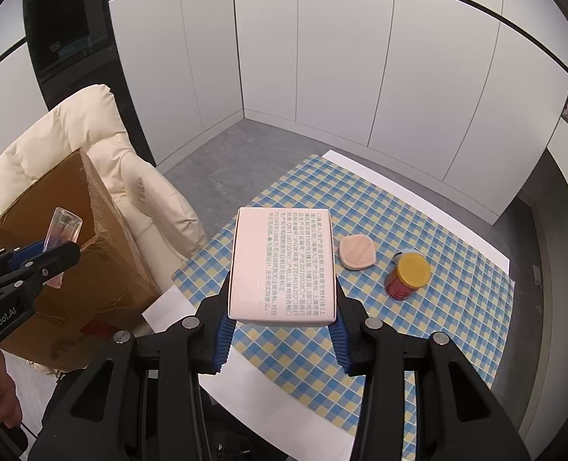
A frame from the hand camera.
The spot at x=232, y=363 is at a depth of 28.0 centimeters.
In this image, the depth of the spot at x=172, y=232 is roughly 38.7 centimeters.
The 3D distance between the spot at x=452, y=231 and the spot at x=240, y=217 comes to 48.7 centimeters.
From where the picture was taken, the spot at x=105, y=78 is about 59.9 centimeters away.
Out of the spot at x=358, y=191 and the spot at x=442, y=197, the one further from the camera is the spot at x=442, y=197.
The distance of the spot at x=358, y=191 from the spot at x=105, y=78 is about 105.8 centimeters.
